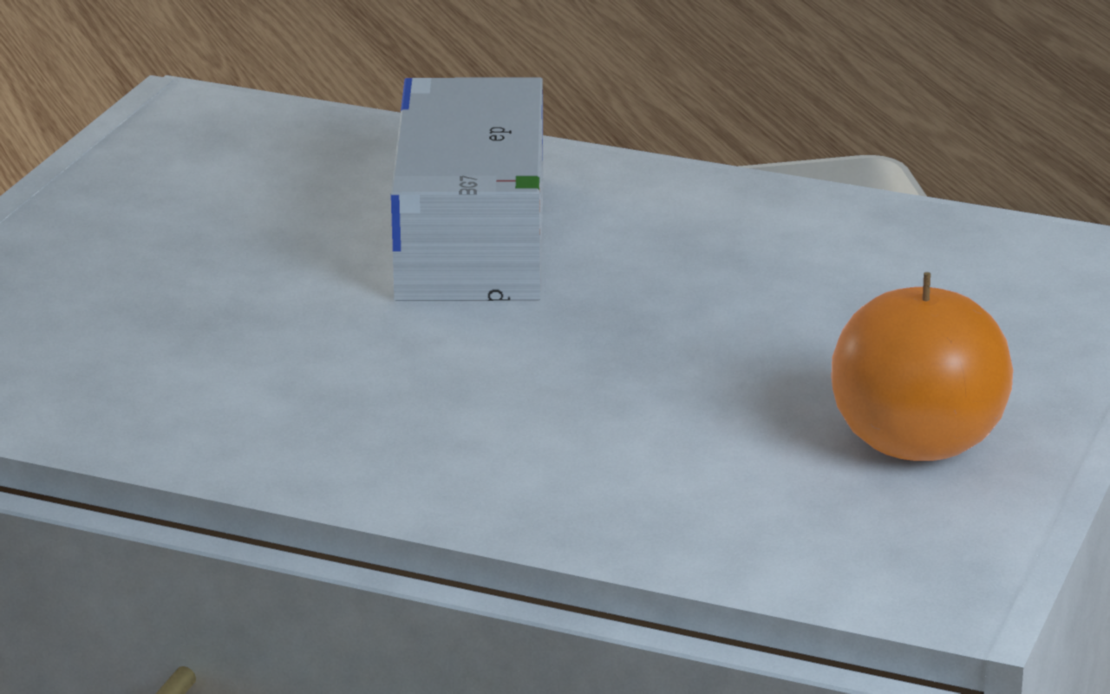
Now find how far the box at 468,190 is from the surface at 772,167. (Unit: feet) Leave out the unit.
3.0
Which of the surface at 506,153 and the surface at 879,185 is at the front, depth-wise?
surface at 506,153
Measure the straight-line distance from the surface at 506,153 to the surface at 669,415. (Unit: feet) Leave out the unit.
0.5
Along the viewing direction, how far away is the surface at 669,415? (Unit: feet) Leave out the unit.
3.8
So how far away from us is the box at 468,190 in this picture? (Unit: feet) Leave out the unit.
4.0
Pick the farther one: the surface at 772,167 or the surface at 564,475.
surface at 772,167
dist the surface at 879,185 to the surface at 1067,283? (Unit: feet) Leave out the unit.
2.9
